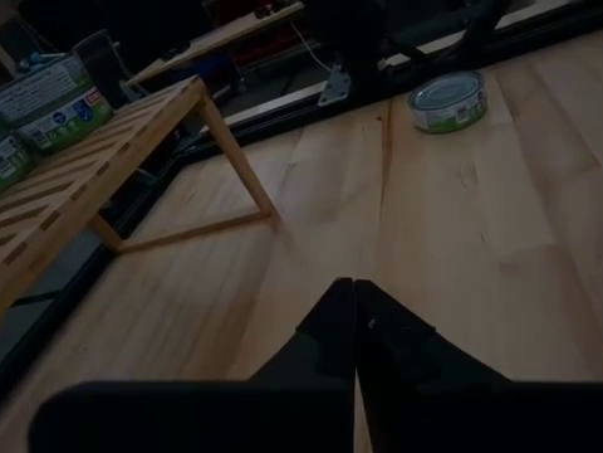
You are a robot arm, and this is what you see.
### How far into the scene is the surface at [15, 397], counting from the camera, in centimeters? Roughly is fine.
42 centimeters

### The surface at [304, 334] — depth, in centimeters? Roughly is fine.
7 centimeters

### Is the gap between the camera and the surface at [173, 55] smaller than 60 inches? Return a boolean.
false

